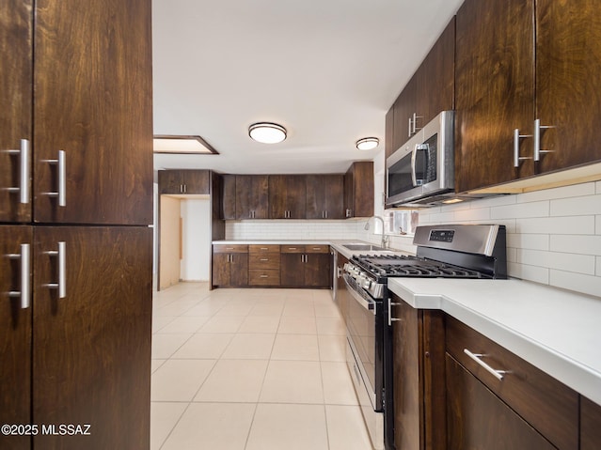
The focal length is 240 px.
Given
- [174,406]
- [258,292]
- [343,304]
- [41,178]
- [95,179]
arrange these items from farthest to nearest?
[258,292] → [343,304] → [174,406] → [95,179] → [41,178]

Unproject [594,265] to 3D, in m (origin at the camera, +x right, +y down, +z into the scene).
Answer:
(1.04, 0.14, 0.86)

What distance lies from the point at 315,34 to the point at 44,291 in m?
1.57

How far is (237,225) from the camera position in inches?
201

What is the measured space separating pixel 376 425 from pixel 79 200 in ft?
5.08

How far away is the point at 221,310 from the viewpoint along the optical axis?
3.40 m

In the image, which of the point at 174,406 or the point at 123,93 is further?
the point at 174,406

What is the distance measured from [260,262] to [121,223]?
3724 millimetres

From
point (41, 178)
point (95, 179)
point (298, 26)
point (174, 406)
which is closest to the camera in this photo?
point (41, 178)

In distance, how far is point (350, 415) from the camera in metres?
1.49

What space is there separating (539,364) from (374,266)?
3.08 ft

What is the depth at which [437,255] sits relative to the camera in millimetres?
1635

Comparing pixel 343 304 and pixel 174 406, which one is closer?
pixel 174 406

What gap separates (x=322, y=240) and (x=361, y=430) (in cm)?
369

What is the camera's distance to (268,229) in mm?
5064

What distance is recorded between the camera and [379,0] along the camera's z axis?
1.13m

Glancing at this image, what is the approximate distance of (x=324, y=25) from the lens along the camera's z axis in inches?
49.9

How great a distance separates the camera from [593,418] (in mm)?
420

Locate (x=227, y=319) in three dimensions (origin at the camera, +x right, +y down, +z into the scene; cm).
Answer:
(-91, 119, 304)

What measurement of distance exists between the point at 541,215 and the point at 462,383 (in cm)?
80

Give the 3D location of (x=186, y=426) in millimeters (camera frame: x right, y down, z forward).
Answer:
(-662, 1174, 1423)

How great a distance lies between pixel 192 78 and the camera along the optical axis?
1713 millimetres

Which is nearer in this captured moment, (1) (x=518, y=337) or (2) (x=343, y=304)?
(1) (x=518, y=337)
